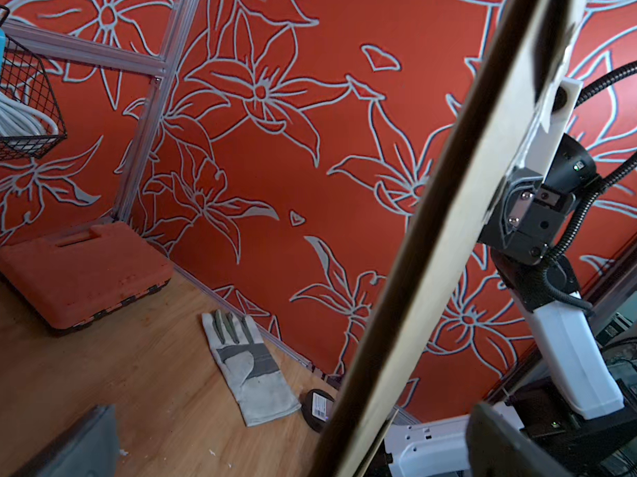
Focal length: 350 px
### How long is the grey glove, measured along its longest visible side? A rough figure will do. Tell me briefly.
About 25 centimetres, I think.

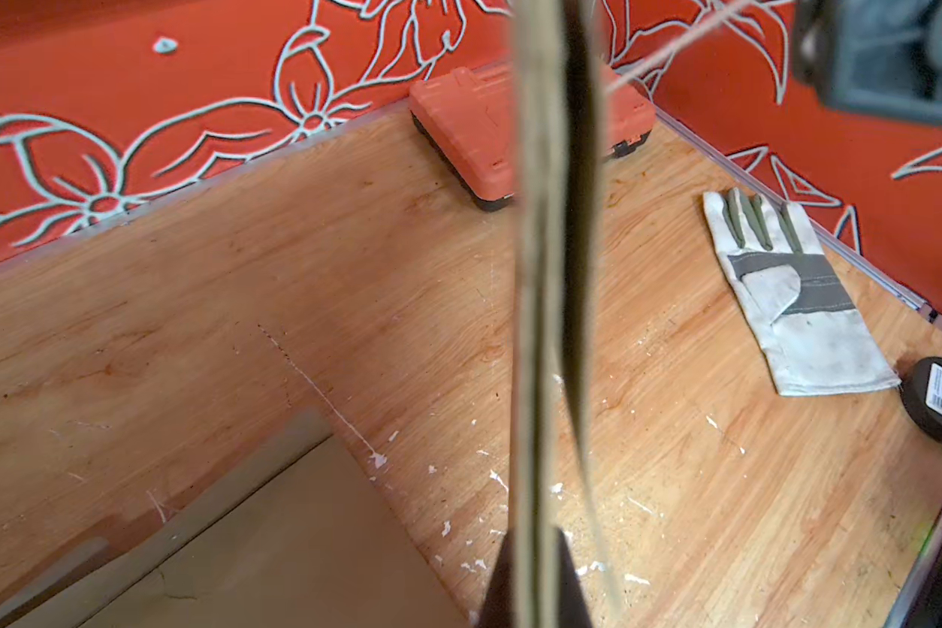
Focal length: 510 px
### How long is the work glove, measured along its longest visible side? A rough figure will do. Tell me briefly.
About 25 centimetres, I think.

